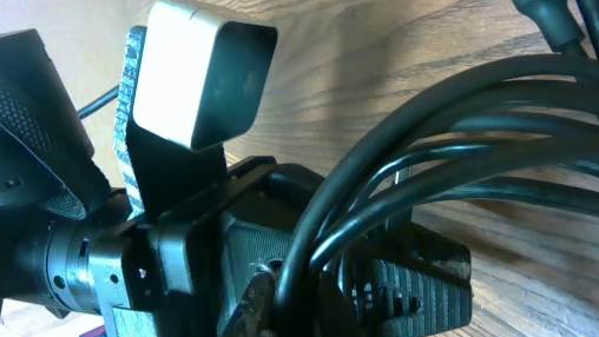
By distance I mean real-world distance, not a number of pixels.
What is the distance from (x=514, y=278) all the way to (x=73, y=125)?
182 mm

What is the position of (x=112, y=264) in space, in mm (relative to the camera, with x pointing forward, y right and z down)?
(107, -51, 26)

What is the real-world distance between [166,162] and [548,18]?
0.386 feet

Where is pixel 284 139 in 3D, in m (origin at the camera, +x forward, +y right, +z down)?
(0.279, -0.011, -0.021)

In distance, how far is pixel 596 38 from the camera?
9.1cm

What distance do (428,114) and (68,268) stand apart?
0.475ft

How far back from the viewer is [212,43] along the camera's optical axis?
0.106 metres

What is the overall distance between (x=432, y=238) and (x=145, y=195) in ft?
0.318

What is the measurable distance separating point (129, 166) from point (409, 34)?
11.7cm

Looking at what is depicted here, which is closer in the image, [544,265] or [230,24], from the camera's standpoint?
[230,24]

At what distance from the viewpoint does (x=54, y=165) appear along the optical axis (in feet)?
0.471

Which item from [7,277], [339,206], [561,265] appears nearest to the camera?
[339,206]

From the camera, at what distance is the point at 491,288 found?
0.514ft

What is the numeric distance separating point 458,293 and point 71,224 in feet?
0.469

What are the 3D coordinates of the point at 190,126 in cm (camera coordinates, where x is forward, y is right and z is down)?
(11.4, -3.2, -1.3)

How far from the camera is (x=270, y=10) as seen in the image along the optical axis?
0.245 meters

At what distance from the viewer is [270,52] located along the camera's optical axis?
0.134 metres

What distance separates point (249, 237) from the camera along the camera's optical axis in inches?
4.45

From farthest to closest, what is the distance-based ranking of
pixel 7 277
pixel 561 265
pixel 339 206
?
pixel 7 277, pixel 561 265, pixel 339 206

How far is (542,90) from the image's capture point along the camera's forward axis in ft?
0.214

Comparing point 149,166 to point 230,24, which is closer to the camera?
point 230,24

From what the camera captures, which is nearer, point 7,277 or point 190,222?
point 190,222

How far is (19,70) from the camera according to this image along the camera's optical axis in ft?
0.446
